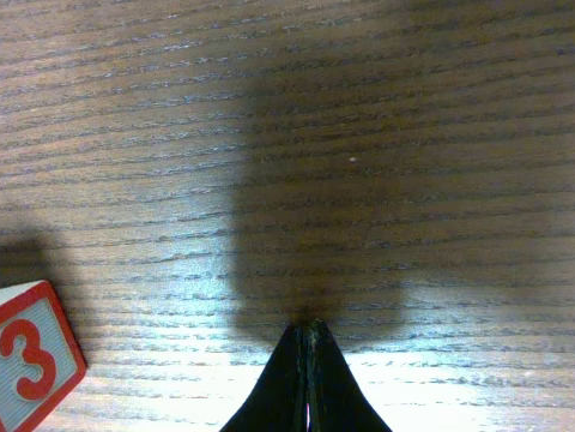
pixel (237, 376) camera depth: 103 millimetres
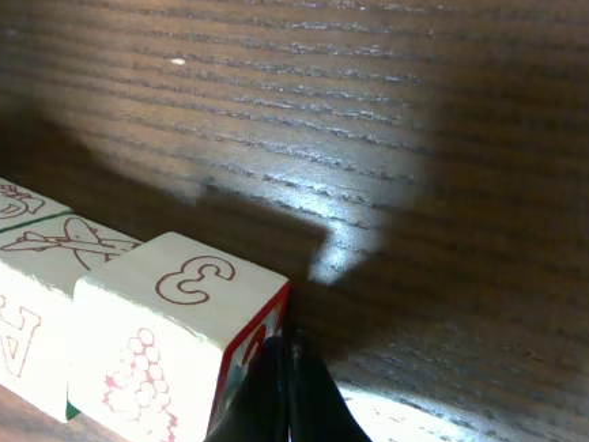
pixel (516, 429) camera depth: 85 millimetres
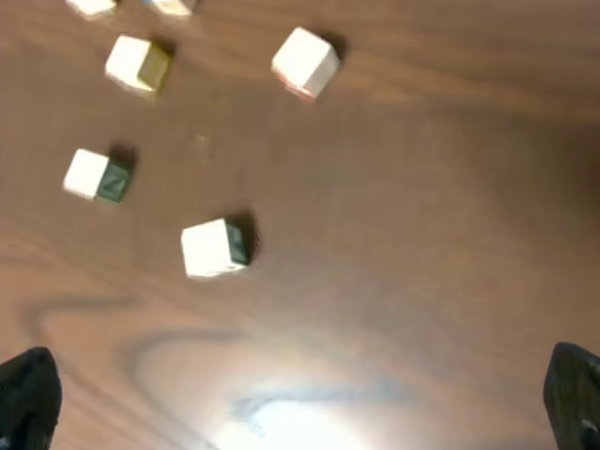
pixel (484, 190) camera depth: 303 millimetres
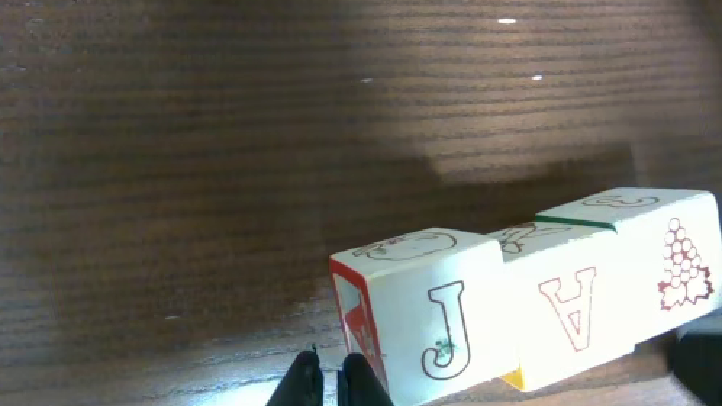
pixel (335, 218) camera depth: 119 millimetres
